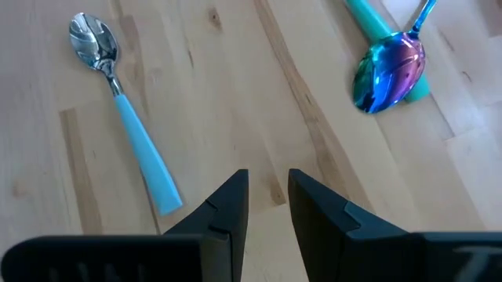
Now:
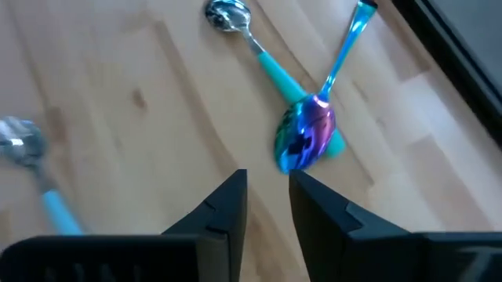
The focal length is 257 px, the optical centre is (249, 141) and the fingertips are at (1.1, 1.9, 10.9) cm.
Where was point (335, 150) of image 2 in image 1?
[418, 94]
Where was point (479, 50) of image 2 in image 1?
out of view
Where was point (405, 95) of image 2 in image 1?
[494, 52]
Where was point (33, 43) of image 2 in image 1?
out of view
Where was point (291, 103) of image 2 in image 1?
[373, 41]
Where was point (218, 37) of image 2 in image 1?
out of view
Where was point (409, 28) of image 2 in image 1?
out of view
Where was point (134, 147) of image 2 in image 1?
[208, 67]
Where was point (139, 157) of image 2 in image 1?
[213, 77]
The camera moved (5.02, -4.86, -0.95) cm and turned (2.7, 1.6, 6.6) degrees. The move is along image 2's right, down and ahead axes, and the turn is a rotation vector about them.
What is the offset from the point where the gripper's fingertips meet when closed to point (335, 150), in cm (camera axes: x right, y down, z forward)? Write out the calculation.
Match in image 1: (418, 94)
Lens distortion: small
Without the rotation = (418, 94) rotated by (-2.7, -1.6, -6.6) degrees = (401, 89)
Parallax in x = 401 − 335 = 66 px
Pixels from centre = 401 − 249 = 152 px
Depth = (focal length × move right − pixels from centre × move ahead) / parallax = (257 × 5.02 − 152 × (-0.95)) / 66 = (1290.14 − (-144.4)) / 66 = 1434.54 / 66 = 21.7 cm
Right of the camera = (x − centre x) × depth / focal length = (335 − 249) × 21.7 / 257 = 7.3 cm
Down from the camera = (y − centre y) × depth / focal length = (150 − 141) × 21.7 / 257 = 0.8 cm
From the fingertips = (right, down, depth) − fingertips = (7.3, 0.8, 21.7) − (1.1, 1.9, 10.9) = (6.2, -1.1, 10.8) cm
If I closed now, would that point be between the fingertips? no
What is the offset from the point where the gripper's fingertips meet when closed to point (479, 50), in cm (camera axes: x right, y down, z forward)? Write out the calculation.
Match in image 1: out of view, so can't triangulate
Depth ≈ 24.2 cm
Right of the camera ≈ 21.9 cm
Down from the camera ≈ -8.7 cm
From the fingertips = (right, down, depth) − fingertips = (21.9, -8.7, 24.2) − (1.1, 1.9, 10.9) = (20.8, -10.6, 13.3) cm
If I closed now, would that point be between the fingertips? no
